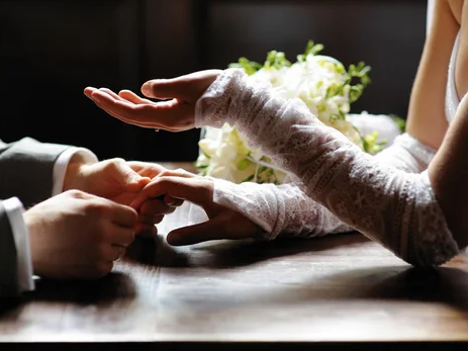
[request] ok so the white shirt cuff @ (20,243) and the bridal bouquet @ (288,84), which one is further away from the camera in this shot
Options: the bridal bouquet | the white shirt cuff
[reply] the bridal bouquet
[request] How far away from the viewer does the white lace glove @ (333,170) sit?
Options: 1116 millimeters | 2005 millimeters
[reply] 1116 millimeters
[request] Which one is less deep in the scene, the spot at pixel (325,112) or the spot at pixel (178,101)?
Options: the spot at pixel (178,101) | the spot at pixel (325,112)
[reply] the spot at pixel (178,101)
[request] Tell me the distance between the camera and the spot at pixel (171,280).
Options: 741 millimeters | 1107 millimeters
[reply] 1107 millimeters
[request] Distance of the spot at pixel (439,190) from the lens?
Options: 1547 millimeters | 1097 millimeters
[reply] 1097 millimeters
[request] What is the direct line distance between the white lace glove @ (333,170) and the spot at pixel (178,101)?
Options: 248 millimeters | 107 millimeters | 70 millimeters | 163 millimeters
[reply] 163 millimeters
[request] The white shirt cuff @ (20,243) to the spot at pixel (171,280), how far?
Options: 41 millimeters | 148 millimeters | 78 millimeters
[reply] 148 millimeters
